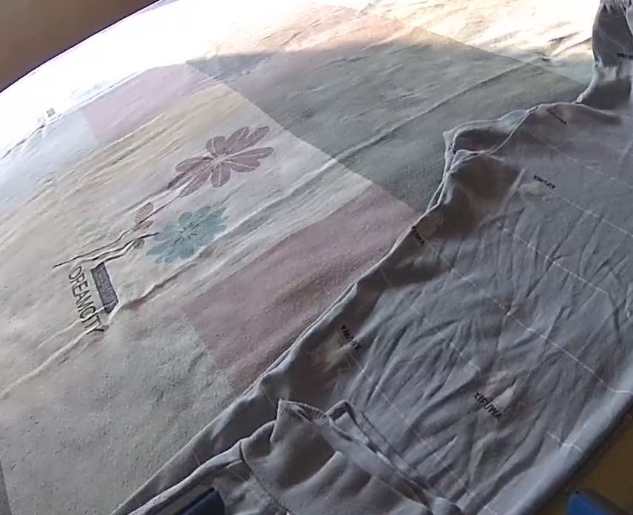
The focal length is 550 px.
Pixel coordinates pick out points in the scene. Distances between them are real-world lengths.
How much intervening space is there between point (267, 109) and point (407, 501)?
0.460 m

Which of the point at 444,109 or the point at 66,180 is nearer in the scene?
the point at 444,109

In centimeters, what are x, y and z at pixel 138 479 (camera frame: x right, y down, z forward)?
(-10.5, 12.1, 28.6)

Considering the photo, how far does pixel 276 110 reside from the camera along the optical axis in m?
0.574

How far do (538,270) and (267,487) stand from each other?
201 millimetres

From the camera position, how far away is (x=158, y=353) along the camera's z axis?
0.355 meters

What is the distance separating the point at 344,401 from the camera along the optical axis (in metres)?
0.283

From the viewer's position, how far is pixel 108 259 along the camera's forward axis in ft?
1.531

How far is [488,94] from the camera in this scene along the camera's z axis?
1.607 feet

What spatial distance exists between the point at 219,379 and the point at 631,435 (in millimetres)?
234

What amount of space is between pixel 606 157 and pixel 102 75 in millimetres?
887

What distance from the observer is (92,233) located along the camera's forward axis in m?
0.507

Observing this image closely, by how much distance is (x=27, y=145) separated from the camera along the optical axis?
783 mm

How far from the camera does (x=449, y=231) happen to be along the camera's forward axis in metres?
0.353

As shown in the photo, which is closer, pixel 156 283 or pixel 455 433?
pixel 455 433

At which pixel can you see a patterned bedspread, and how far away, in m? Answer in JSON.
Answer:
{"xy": [106, 175], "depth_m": 0.593}

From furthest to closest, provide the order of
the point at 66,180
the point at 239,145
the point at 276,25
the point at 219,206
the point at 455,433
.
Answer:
the point at 276,25, the point at 66,180, the point at 239,145, the point at 219,206, the point at 455,433

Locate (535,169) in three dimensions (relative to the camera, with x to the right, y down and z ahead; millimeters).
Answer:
(159, -70, 384)
